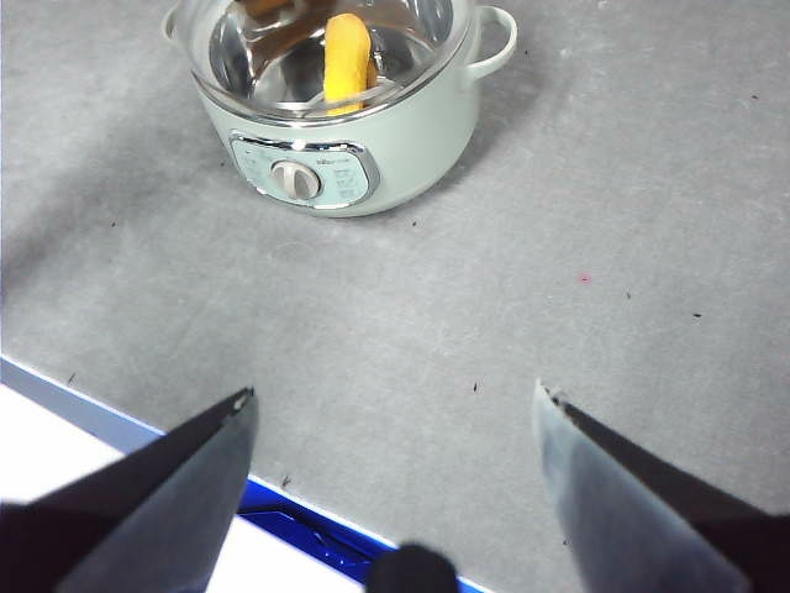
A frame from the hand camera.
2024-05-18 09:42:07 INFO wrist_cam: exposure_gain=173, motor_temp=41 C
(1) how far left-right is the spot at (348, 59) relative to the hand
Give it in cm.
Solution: 4.9 cm left.
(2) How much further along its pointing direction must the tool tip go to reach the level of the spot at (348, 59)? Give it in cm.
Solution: 42.4 cm.
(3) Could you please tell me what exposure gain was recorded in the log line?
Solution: The recorded exposure gain was 173.
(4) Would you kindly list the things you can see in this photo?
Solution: I can see a pale green electric pot with a yellow item inside, a grey surface, a white area with a blue edge, and the gripper's two jaws.
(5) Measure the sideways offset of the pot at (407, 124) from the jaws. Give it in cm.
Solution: 0.3 cm right.
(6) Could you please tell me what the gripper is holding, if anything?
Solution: The gripper isn't holding anything; its jaws are open and empty.
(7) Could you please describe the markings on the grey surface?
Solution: The grey surface has scattered small dark specks and one small pinkish-red spot.
